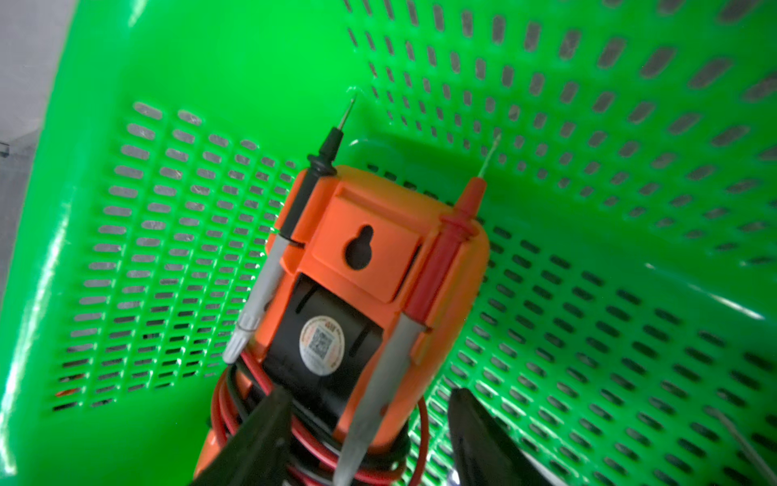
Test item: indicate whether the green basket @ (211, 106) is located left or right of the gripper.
left
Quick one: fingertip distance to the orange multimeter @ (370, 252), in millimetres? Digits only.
48
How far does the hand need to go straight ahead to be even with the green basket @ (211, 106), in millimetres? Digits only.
49
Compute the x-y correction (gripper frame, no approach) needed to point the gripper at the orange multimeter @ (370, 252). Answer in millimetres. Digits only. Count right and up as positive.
-3, 42
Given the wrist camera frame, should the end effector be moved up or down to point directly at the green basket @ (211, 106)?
up
